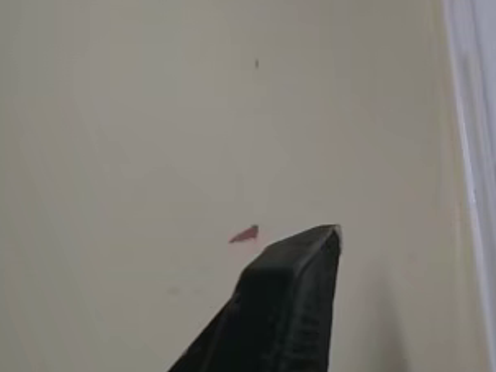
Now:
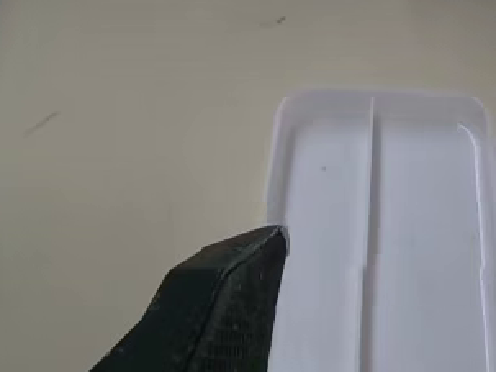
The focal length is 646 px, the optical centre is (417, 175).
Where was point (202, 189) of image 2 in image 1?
[39, 42]
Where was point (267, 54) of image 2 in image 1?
out of view
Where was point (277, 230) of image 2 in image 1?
on the gripper
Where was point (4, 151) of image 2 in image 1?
out of view
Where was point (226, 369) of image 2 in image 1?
on the gripper
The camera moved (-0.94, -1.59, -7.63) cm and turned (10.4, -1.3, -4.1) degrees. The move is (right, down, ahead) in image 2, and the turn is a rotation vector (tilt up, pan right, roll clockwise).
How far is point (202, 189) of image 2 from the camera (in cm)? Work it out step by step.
In image 1: (39, 42)
Lens distortion: too large to triangulate
Depth by eye ≈ 24.8 cm
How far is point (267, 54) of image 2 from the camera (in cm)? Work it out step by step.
In image 1: out of view, so can't triangulate
Depth by eye ≈ 29.1 cm
